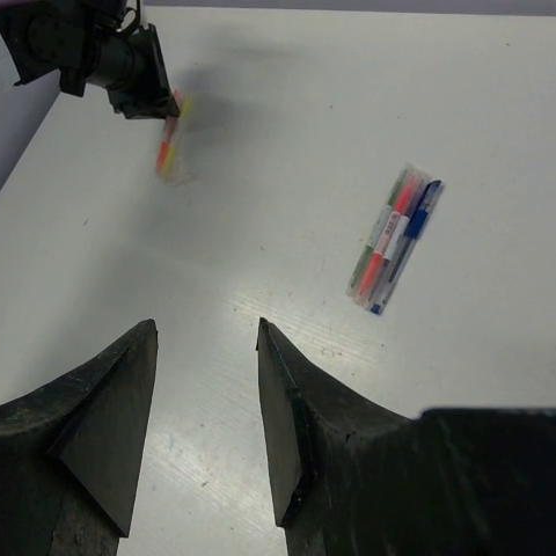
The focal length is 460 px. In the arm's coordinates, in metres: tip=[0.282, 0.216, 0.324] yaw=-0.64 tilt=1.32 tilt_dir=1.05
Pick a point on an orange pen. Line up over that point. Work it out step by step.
Orange pen: pixel (375, 263)
Where the gripper would land: (363, 424)
Error right in the image ≈ 0.031 m
Error up in the image ≈ 0.153 m
Image right, in the arm's axes = (cos(yaw), sin(yaw)) = (cos(-0.64), sin(-0.64)) = (0.802, -0.597)
Image up, in the arm's axes = (-sin(yaw), cos(yaw)) = (0.597, 0.802)
Move = error right × image right + error up × image up = 0.031 × (0.802, -0.597) + 0.153 × (0.597, 0.802) = (0.116, 0.104) m
Goal = tip + move = (0.282, 0.216) + (0.116, 0.104) = (0.398, 0.320) m
Length of the move = √(0.116² + 0.104²) = 0.156 m
Lined up before moving (within 0.02 m)? 0.156 ≥ 0.02, so no
